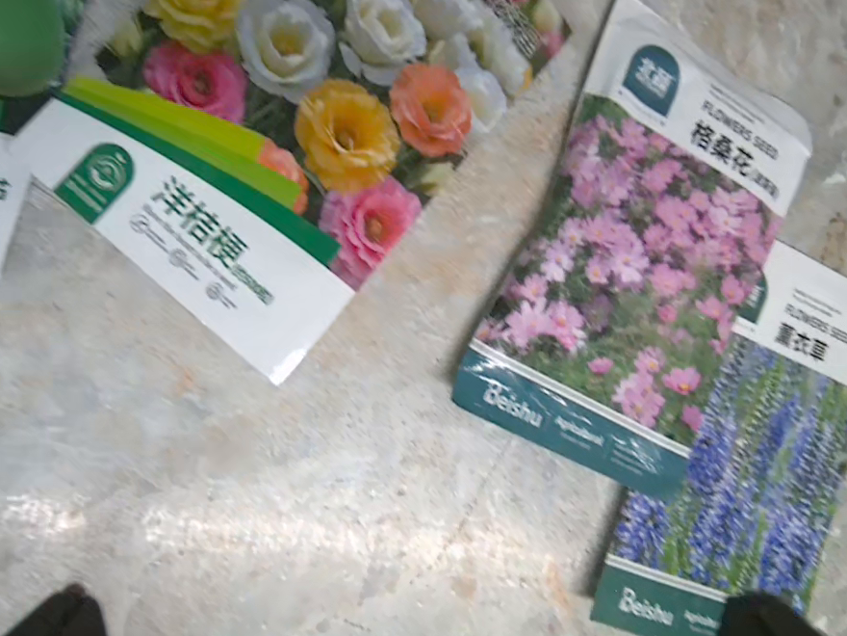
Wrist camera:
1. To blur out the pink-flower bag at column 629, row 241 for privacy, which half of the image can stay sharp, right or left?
Left
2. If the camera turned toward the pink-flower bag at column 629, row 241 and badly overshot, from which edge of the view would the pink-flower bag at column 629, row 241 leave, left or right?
Left
